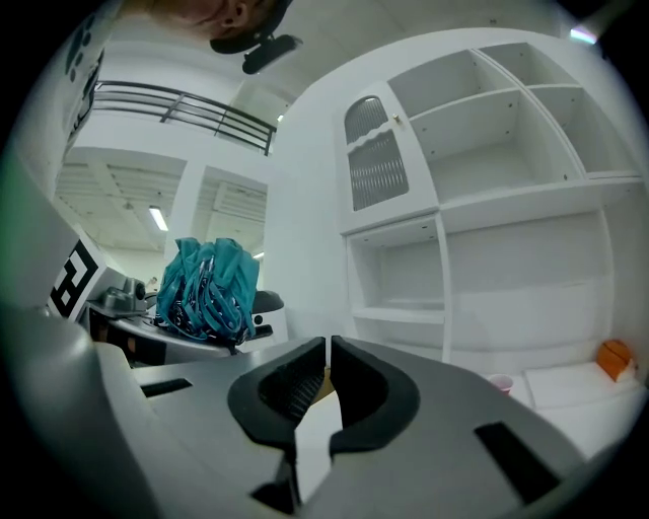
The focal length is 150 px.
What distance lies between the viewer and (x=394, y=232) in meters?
0.44

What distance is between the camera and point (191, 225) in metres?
1.27

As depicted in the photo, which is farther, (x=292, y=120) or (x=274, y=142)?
(x=274, y=142)

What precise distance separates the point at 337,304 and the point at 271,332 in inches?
18.45

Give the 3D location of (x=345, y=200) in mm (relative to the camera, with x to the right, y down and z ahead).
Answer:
(64, -210, 520)

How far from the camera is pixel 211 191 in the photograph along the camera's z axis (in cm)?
212.6

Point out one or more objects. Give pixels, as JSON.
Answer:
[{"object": "umbrella", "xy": [208, 288]}]

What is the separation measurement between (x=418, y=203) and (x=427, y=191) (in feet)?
0.13

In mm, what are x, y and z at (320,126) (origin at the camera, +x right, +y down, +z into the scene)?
(-61, -1276, 1193)

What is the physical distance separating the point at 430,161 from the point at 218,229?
12.653ft

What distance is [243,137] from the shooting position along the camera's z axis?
2.02 m

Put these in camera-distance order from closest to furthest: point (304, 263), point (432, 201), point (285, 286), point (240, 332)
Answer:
point (240, 332) → point (432, 201) → point (304, 263) → point (285, 286)

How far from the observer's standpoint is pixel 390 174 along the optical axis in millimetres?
402

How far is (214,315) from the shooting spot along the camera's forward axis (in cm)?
12.2

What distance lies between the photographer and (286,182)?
60.83 inches

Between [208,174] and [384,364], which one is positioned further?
[208,174]

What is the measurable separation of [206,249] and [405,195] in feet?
1.44

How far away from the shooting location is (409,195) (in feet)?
1.18
